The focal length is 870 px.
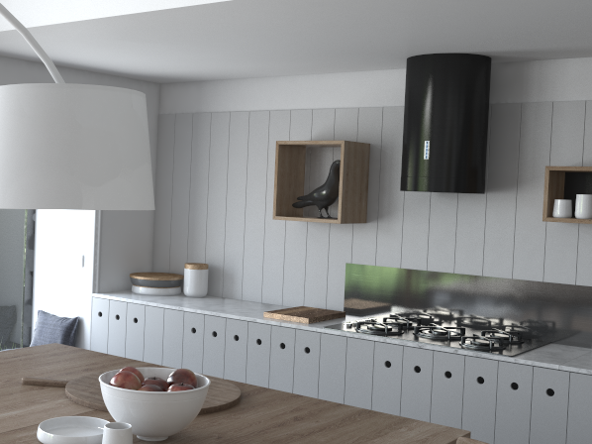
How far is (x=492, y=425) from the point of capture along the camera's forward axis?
13.5 ft

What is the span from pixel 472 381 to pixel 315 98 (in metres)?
1.96

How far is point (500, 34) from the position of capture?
152 inches

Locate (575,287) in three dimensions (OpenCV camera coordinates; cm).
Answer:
(134, 32, 448)

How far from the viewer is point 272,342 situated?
15.5 feet

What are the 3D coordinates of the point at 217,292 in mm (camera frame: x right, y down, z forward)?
(-509, 459, 5654)

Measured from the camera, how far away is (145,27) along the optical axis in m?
3.79

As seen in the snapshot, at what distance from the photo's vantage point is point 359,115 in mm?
5096

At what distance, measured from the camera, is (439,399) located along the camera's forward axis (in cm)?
424

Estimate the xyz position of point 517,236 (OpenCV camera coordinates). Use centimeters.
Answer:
(111, 7, 463)

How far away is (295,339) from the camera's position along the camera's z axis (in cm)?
467

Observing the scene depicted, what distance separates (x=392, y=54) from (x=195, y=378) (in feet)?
8.00

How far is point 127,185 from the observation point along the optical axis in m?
2.02

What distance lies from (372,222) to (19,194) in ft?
10.8

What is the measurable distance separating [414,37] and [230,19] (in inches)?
34.1

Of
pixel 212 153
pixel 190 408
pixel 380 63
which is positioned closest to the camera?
pixel 190 408

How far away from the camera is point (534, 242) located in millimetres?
4584

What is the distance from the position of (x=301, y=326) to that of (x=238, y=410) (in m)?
1.86

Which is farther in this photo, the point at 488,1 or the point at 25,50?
the point at 25,50

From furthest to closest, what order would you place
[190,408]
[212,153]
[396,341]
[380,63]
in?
[212,153]
[380,63]
[396,341]
[190,408]

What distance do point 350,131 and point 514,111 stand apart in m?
0.93

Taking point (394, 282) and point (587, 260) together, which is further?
point (394, 282)

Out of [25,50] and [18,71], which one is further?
[18,71]
